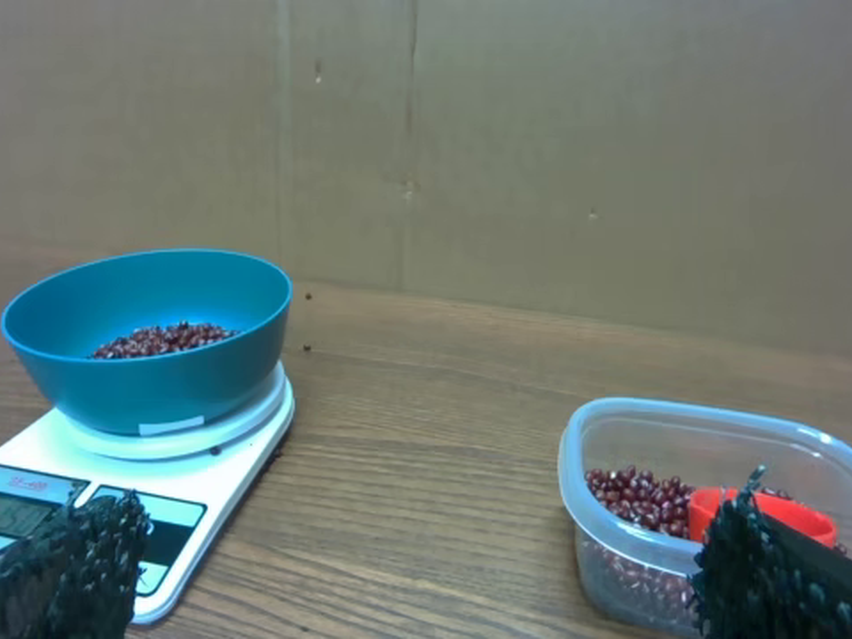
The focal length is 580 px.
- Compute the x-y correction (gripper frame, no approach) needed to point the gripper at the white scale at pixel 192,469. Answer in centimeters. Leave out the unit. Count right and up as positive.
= (-14.0, -15.0)
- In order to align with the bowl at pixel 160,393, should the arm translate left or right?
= left
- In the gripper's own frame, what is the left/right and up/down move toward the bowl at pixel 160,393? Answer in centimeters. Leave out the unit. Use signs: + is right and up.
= (-14.7, -9.5)
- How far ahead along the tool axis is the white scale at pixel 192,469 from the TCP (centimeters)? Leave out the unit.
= 19.6
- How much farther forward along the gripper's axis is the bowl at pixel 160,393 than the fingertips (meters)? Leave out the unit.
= 0.192
